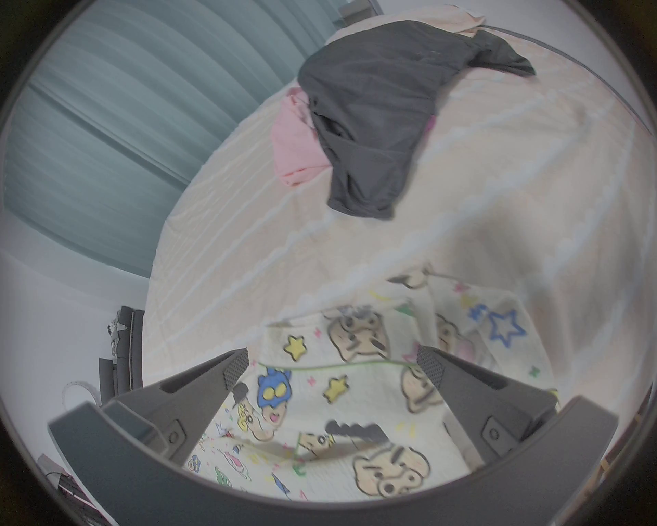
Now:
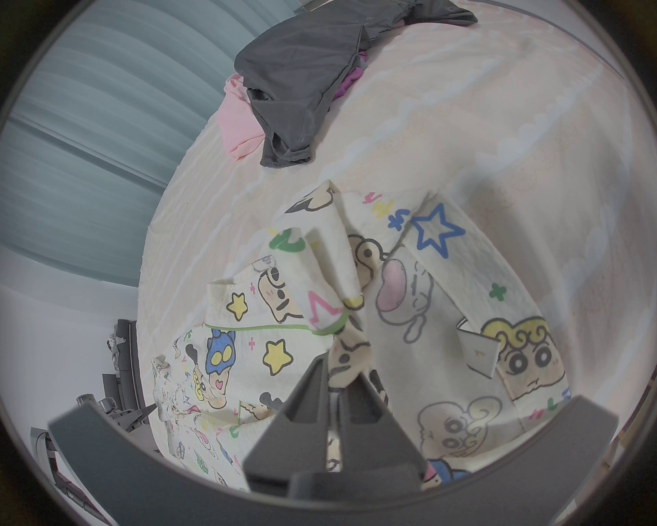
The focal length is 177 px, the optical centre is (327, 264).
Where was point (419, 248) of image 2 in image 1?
[490, 338]
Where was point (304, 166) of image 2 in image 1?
[382, 223]
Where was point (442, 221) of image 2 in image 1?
[512, 322]
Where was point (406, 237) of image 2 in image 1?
[481, 327]
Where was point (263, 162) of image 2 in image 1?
[331, 204]
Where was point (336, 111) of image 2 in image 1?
[413, 166]
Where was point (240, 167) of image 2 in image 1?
[294, 196]
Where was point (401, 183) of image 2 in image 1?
[483, 274]
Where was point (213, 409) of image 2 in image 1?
[257, 440]
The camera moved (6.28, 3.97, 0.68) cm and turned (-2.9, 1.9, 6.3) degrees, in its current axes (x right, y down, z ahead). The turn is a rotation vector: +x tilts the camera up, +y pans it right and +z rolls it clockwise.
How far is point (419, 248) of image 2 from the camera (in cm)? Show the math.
In image 1: (490, 338)
Lens distortion: too large to triangulate
Depth ≈ 8.3 cm
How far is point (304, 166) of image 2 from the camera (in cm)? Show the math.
In image 1: (382, 223)
Lens distortion: too large to triangulate
Depth ≈ 15.0 cm
